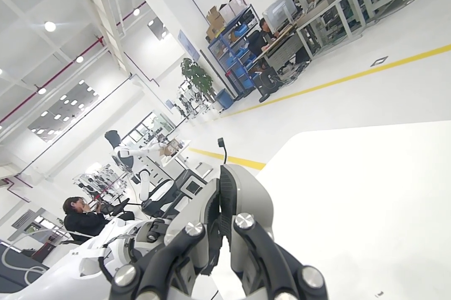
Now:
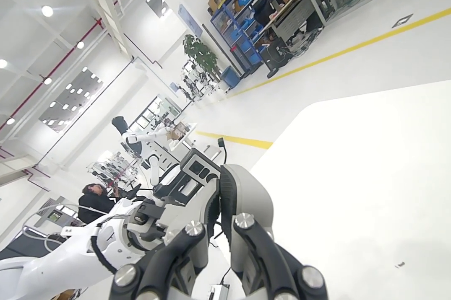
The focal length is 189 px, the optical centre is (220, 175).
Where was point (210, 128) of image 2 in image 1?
[203, 146]
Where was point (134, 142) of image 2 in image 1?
[126, 156]
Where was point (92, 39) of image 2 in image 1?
[91, 55]
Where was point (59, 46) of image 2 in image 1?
[58, 59]
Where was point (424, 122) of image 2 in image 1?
[397, 158]
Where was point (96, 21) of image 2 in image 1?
[98, 39]
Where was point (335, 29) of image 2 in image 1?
[321, 63]
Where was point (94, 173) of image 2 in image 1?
[80, 185]
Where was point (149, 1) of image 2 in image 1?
[150, 25]
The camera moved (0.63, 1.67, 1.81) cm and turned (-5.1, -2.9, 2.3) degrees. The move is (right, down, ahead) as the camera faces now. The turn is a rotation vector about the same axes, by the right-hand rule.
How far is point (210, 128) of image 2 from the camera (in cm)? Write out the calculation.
Match in image 1: (203, 146)
Lens distortion: small
With the camera's turn undone = (203, 146) rotated by (5.1, 2.9, -2.3) degrees = (211, 129)
Shift in x = 211 − 210 = 1 px, too small to triangulate
Estimated depth ≈ 406.9 cm
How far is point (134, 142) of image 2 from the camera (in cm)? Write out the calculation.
Match in image 1: (126, 156)
Lens distortion: small
With the camera's turn undone = (126, 156) rotated by (5.1, 2.9, -2.3) degrees = (136, 143)
Shift in x = 136 − 134 = 2 px, too small to triangulate
Estimated depth ≈ 257.7 cm
